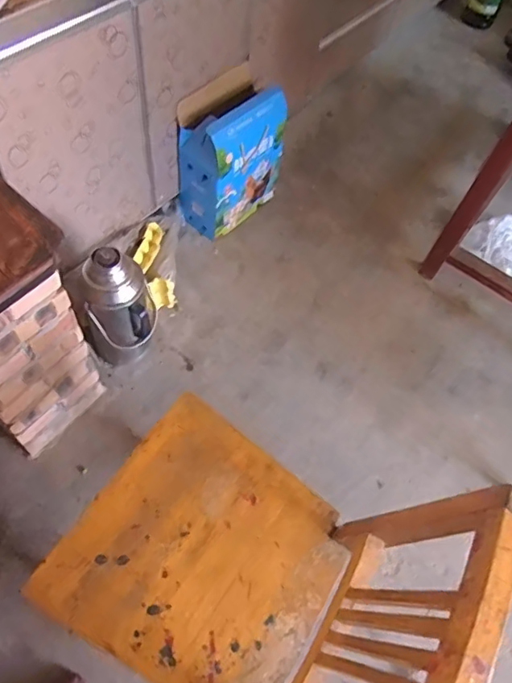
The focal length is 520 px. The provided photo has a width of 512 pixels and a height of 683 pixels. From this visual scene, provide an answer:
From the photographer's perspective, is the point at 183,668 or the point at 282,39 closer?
the point at 183,668

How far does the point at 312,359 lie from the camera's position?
144.0 cm

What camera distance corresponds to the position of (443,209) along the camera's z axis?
1.779 m

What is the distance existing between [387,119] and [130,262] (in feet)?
4.281

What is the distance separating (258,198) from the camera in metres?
1.641

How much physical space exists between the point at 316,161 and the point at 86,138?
36.08 inches

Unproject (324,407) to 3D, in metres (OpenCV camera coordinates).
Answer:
(0.183, 0.177, 1.389)

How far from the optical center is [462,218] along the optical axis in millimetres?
1411

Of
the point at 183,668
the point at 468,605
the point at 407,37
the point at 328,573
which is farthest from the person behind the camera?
the point at 407,37

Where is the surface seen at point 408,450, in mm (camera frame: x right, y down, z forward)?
(397, 284, 1340)

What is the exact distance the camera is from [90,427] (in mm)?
1259

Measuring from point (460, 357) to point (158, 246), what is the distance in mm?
926

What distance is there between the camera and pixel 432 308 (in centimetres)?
153.8

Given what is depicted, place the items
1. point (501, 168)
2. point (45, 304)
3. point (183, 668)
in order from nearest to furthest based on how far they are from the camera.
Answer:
point (183, 668), point (45, 304), point (501, 168)

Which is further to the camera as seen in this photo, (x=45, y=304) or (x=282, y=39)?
(x=282, y=39)

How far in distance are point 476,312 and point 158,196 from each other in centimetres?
99.0

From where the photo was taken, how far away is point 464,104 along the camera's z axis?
6.663ft

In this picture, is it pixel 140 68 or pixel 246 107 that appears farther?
pixel 246 107

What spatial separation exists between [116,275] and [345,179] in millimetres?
1020

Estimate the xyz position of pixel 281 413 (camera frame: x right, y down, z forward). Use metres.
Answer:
(0.067, 0.191, 1.366)

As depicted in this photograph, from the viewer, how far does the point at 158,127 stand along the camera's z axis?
131.1 cm

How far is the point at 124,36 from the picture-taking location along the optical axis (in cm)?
107.8

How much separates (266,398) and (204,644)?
0.703m
